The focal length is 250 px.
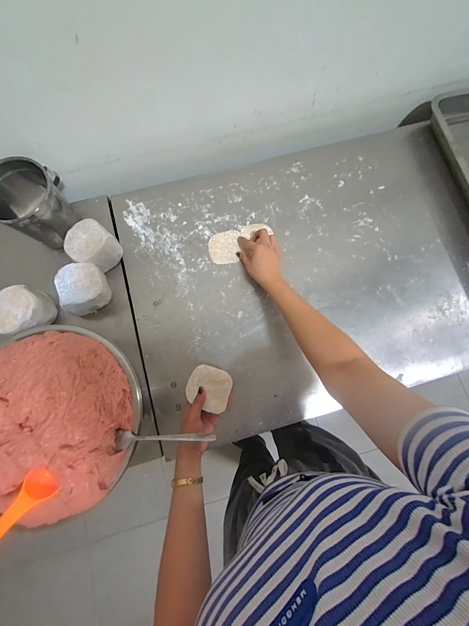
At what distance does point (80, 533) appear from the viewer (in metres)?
1.137

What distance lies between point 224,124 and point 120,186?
0.924ft

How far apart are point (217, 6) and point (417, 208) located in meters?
0.567

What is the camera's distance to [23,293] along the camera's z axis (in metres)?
0.475

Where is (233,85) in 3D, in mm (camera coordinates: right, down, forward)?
(-3, -462, 503)

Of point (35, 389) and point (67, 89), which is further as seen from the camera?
point (67, 89)

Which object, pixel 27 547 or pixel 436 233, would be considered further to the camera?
pixel 27 547

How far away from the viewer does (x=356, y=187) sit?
24.10 inches

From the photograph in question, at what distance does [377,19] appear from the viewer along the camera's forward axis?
1.457 feet

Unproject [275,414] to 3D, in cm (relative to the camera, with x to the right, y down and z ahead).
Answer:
(8.3, 20.5, 50.0)

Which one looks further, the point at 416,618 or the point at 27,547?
the point at 27,547

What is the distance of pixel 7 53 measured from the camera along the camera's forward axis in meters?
0.376

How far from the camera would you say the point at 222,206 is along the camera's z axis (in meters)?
0.596

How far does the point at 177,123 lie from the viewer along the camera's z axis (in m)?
0.535

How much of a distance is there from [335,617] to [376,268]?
1.869ft

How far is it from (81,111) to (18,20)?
0.119 metres

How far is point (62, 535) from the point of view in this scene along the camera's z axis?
1135 millimetres

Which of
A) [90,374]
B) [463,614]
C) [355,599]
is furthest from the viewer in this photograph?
[90,374]

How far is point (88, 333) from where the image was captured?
1.374ft

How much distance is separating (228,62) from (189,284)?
43.4 centimetres

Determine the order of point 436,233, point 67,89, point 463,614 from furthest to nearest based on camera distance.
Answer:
point 436,233 > point 67,89 > point 463,614

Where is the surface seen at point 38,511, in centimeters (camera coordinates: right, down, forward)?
(-26.2, 26.6, 33.2)

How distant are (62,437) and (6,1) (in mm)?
592
